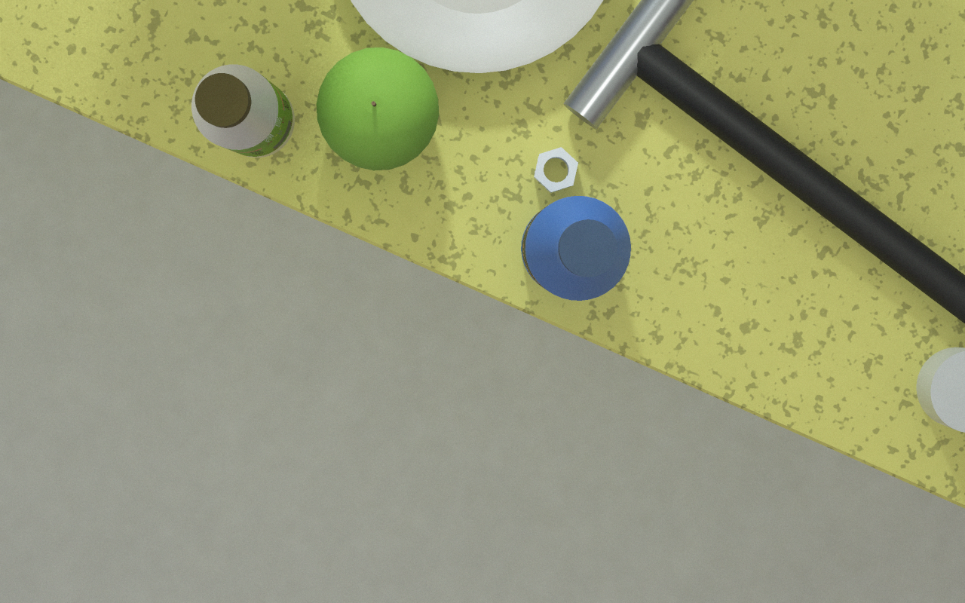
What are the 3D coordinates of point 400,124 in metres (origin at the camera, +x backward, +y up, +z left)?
(-1.062, 0.108, 0.050)

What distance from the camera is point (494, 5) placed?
44.19 inches

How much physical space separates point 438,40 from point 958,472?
440mm

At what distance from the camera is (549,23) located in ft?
3.646

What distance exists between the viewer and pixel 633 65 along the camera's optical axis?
1.104 metres

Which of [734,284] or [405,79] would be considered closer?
[405,79]

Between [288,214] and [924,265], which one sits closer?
[924,265]

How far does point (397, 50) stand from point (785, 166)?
25.6 centimetres

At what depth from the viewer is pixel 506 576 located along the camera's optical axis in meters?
1.776

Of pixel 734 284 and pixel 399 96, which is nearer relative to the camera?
pixel 399 96

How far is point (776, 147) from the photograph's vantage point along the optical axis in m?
1.104

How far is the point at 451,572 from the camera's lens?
177.6 cm

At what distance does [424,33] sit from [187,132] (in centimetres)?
16.7

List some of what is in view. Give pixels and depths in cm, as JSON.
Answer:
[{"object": "bottle", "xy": [577, 248], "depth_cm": 90.0}]

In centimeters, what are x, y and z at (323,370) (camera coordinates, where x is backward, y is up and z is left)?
(-176.9, -7.0, 16.2)

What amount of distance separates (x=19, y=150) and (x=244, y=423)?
359 millimetres

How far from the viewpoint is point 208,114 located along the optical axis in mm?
977

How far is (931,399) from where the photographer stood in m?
1.098
